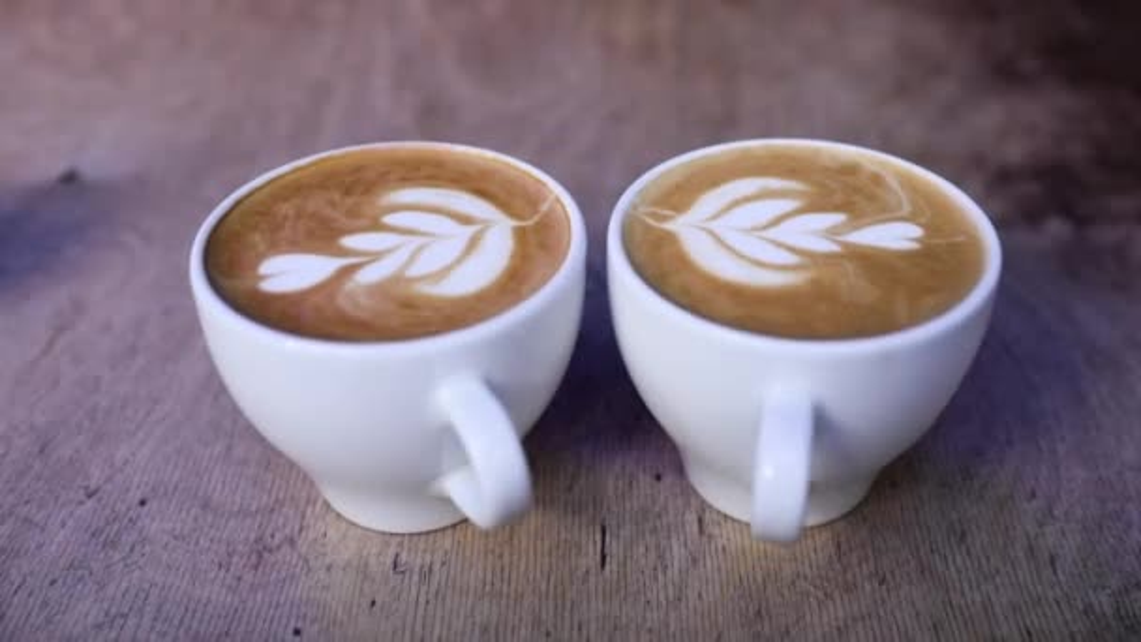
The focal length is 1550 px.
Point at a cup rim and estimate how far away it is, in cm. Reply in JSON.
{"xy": [389, 344], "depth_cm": 35.0}
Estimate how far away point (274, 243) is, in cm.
39.4
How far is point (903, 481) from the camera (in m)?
0.413
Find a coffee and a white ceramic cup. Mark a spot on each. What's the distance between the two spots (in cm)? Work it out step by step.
Coffee: pixel (389, 243), depth ≈ 39.5 cm
White ceramic cup: pixel (404, 391), depth ≈ 35.2 cm
Difference across the image ≈ 3.7 cm
Depth difference = 39.5 - 35.2 = 4.3 cm
Straight-line distance = √(difference across the image² + depth difference²) = √(3.7² + 4.3²) = 5.7 cm
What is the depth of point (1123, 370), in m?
0.448
